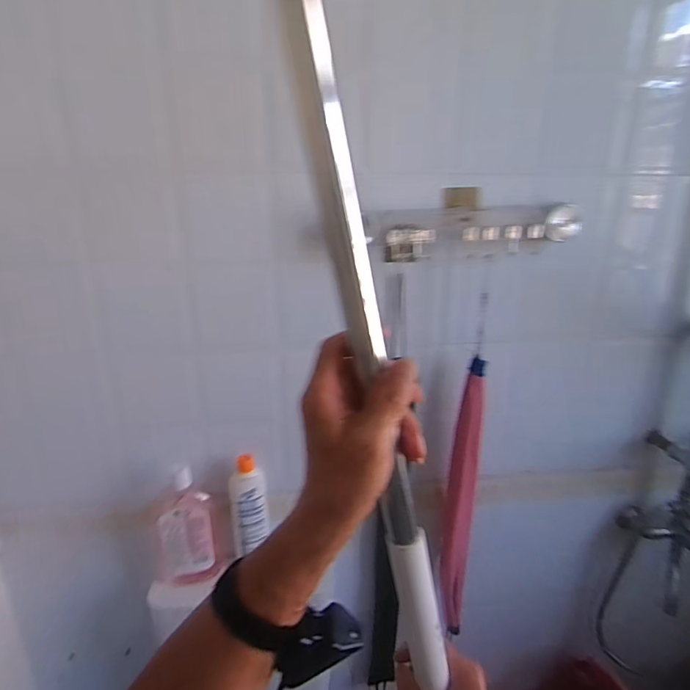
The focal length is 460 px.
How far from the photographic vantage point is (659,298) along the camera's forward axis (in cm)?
87.2

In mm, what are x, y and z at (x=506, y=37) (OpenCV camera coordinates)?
(257, -491, 737)

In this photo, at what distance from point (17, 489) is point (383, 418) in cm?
89.7

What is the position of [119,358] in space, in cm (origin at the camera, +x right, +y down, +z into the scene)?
(-39.1, 2.4, 80.0)

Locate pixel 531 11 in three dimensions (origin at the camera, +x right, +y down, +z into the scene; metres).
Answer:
(0.286, -0.512, 0.709)

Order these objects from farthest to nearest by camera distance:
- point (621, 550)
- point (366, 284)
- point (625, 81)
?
point (621, 550) → point (625, 81) → point (366, 284)

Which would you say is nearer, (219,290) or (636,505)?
(219,290)

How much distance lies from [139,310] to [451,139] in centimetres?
62.6

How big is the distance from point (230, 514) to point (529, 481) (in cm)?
61.6

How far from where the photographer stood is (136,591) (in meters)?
1.04

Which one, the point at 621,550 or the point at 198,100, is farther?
the point at 621,550

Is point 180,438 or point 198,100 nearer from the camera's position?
point 198,100

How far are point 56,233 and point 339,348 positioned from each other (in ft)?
2.10

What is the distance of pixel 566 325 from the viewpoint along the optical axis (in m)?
0.90

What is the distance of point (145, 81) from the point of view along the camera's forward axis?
66.7cm

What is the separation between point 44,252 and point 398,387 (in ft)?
2.29

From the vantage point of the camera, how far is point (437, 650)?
0.39m

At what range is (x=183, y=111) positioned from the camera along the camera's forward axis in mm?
691

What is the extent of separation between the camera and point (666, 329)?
2.928 ft

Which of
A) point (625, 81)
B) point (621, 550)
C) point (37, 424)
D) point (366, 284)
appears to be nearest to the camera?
point (366, 284)

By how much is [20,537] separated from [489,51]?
1.23m

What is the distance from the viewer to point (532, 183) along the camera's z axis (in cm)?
81.4

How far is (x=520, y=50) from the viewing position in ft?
2.41
